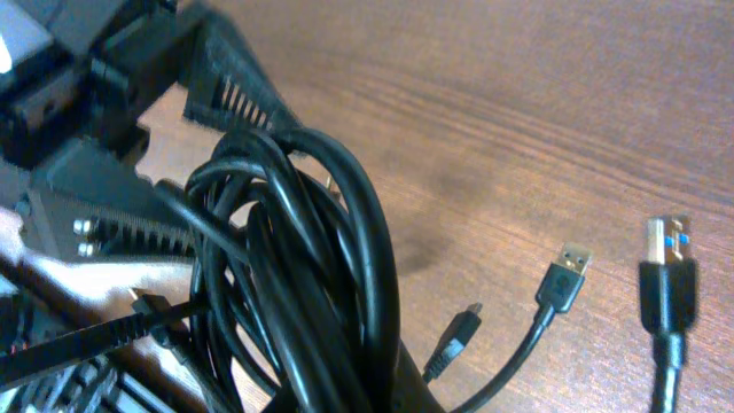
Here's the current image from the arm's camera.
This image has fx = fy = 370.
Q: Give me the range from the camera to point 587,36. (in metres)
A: 0.336 metres.
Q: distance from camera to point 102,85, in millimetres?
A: 140 millimetres.
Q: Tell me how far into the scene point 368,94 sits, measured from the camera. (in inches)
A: 14.8 inches.
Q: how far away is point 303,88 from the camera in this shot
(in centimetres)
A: 39.8 centimetres.
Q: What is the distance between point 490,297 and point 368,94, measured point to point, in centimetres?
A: 22.4 centimetres.
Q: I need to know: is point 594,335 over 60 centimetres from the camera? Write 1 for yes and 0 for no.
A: 0
